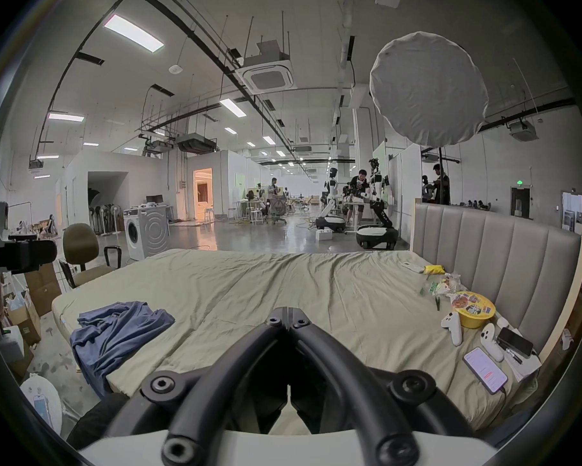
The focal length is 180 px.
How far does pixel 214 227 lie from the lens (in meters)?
5.77

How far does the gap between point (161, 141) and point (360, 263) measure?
847.6cm

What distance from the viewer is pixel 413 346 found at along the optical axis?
0.36 meters

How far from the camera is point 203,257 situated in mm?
1179

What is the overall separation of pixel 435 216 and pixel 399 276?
435mm

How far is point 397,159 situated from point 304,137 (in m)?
5.45

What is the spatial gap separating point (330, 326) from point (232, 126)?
884.3 cm

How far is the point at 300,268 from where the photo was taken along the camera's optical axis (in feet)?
3.22

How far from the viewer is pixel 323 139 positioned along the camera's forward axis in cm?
742.1

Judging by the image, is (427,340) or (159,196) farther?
(159,196)

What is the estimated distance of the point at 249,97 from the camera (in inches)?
152.85

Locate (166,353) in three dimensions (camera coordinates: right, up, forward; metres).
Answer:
(-0.332, -0.324, 0.340)

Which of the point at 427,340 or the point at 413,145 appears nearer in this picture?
the point at 427,340

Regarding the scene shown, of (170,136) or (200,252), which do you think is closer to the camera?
(200,252)

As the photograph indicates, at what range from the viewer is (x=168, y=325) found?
0.46 metres

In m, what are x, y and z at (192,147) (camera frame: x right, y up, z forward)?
(-4.007, 3.467, 6.163)

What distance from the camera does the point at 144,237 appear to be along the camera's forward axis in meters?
2.15
